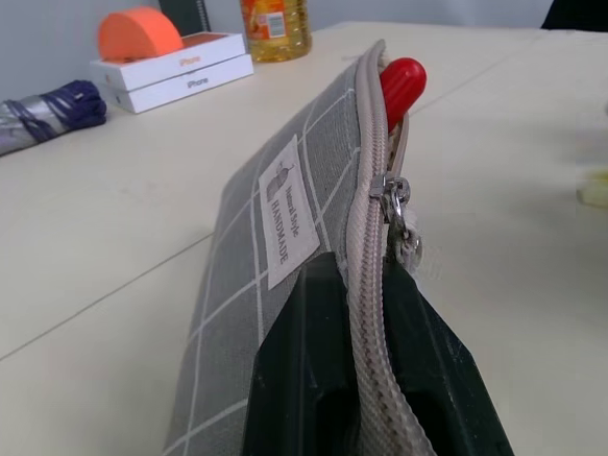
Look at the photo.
Locate the red marker and estimate the distance from the camera (cm).
x=402, y=85, 12.9 cm
Give a pixel on the pouch, and its distance along the optical axis in cm.
x=289, y=219, 13.2 cm
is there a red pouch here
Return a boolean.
False
